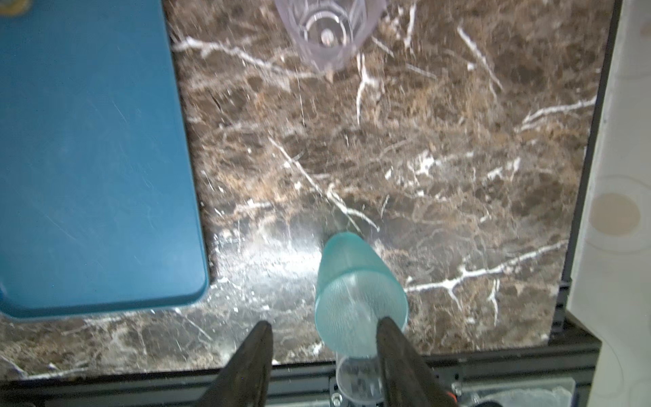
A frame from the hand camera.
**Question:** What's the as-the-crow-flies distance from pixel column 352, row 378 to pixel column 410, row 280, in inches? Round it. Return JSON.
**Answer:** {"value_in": 6}

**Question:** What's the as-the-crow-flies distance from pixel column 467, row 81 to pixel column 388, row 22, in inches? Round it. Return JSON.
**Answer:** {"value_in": 4}

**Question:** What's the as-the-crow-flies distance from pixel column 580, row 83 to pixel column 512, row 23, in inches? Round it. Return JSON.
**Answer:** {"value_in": 4}

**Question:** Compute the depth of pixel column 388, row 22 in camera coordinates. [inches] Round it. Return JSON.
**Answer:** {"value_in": 10}

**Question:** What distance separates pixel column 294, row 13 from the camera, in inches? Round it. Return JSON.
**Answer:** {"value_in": 10}

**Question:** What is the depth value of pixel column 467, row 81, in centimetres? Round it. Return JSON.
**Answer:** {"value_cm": 27}

